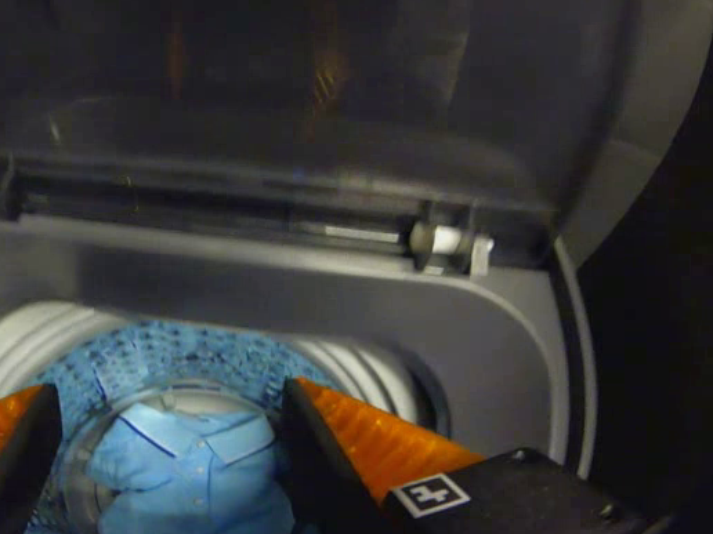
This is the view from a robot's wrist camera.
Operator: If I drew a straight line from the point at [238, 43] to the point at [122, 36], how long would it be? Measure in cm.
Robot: 4.5
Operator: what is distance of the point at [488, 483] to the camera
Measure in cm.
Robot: 8.9
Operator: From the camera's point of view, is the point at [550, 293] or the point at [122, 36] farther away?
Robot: point at [550, 293]
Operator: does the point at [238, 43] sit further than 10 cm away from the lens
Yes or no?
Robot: yes
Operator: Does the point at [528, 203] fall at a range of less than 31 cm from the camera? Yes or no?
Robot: yes
